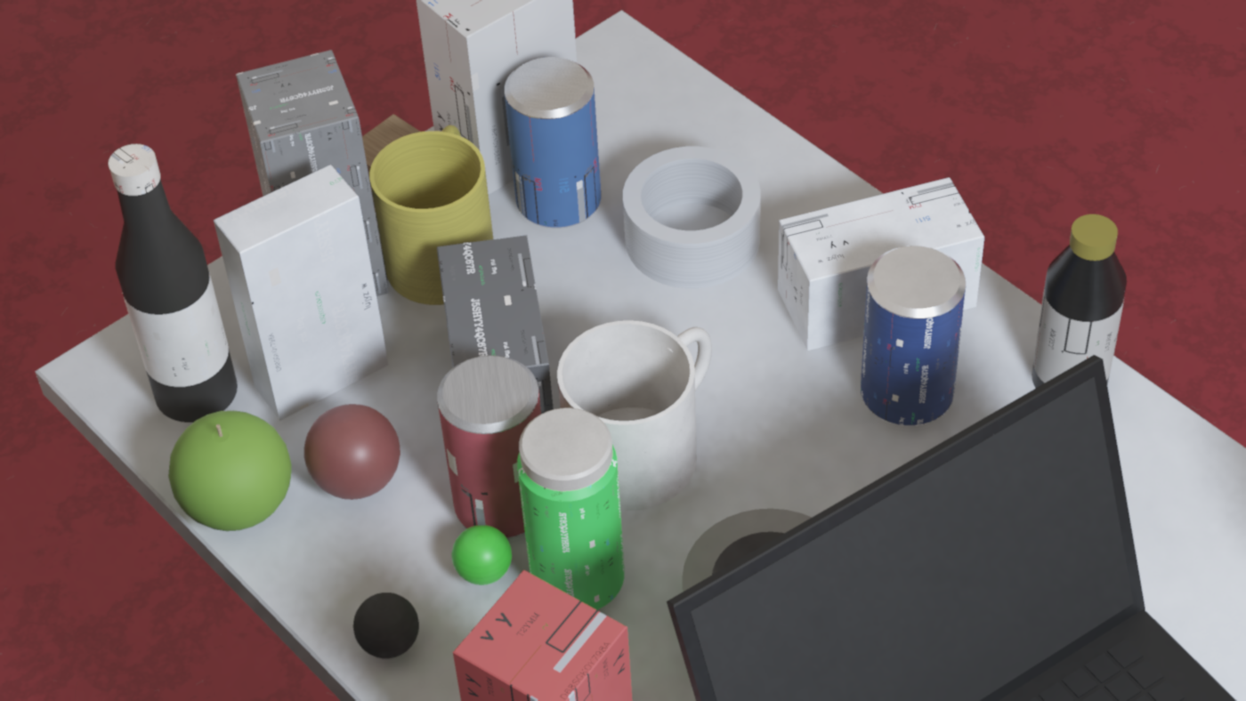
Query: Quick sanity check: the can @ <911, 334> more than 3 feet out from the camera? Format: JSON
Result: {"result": true}
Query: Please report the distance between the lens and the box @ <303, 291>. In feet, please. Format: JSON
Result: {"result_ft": 5.1}
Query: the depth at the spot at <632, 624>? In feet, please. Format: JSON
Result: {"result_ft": 4.9}
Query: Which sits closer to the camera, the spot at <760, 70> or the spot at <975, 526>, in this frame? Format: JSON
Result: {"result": "spot at <975, 526>"}
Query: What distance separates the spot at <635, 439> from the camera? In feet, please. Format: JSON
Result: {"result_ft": 4.9}
